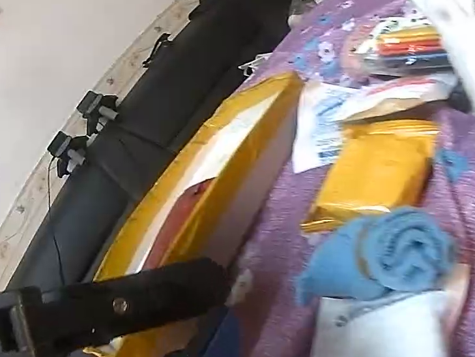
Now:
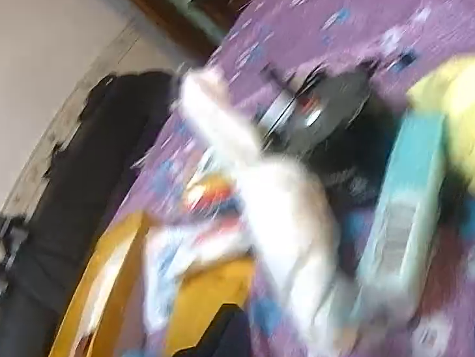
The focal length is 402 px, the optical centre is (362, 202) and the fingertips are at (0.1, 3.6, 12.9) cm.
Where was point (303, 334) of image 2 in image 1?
out of view
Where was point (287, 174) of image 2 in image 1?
out of view
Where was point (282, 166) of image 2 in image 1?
out of view
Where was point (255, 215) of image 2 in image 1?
[471, 60]
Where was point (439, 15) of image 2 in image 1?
out of view
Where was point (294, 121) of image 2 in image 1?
out of view
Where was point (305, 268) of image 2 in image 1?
out of view
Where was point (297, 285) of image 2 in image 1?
out of view
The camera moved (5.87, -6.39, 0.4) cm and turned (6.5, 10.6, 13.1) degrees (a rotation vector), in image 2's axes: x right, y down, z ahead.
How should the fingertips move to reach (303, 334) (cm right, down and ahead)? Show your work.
Match in image 1: out of view, so can't triangulate
Estimated depth ≈ 17.7 cm
Right of the camera ≈ -2.7 cm
Down from the camera ≈ 6.1 cm
From the fingertips = (right, down, depth) - fingertips = (-2.7, 6.1, 17.7) - (0.1, 3.6, 12.9) = (-2.8, 2.5, 4.8) cm
If I closed now, would that point be between the fingertips? no
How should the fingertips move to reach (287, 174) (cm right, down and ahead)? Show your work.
Match in image 1: out of view, so can't triangulate
Estimated depth ≈ 19.6 cm
Right of the camera = (x - centre x) × depth / focal length = (287 - 362) × 19.6 / 402 = -3.7 cm
Down from the camera = (y - centre y) × depth / focal length = (174 - 202) × 19.6 / 402 = -1.4 cm
From the fingertips = (right, down, depth) - fingertips = (-3.7, -1.4, 19.6) - (0.1, 3.6, 12.9) = (-3.8, -5.0, 6.7) cm
If I closed now, would that point be between the fingertips? no
